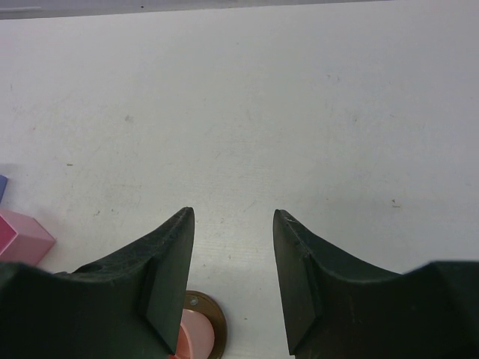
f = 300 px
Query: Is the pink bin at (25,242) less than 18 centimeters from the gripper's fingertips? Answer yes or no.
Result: No
